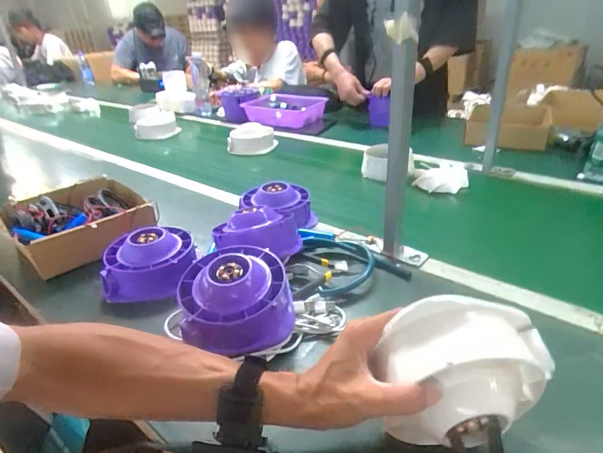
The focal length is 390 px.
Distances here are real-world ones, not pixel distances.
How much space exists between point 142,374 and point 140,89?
98.30 inches

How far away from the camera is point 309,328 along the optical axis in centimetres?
47.9

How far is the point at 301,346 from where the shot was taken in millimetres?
470

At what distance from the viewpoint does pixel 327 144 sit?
3.930 feet

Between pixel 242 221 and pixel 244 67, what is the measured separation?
2.00 m

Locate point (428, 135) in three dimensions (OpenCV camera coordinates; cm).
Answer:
(40.8, -29.2, 124.2)

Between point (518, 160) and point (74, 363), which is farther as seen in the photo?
point (518, 160)

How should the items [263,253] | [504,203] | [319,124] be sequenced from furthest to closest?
[319,124] → [504,203] → [263,253]

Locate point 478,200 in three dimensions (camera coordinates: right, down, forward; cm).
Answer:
(38.6, -5.6, 84.5)

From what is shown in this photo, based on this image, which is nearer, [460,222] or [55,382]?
[55,382]

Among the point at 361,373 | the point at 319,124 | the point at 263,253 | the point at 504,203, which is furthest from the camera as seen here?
the point at 319,124

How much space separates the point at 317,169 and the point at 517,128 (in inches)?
21.12

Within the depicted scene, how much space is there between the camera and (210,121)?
1.56 metres

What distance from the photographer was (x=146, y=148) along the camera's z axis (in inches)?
52.77

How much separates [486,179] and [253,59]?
5.754ft

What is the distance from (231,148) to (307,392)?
1006 mm

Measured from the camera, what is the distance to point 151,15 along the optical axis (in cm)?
233.4

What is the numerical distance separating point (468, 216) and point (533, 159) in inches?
12.57

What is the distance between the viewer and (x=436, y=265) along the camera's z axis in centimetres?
59.2

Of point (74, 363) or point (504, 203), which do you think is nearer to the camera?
point (74, 363)

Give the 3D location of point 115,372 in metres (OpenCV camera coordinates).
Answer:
(-0.151, 0.118, 0.314)

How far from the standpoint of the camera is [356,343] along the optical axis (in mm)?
313

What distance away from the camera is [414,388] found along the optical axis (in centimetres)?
27.3
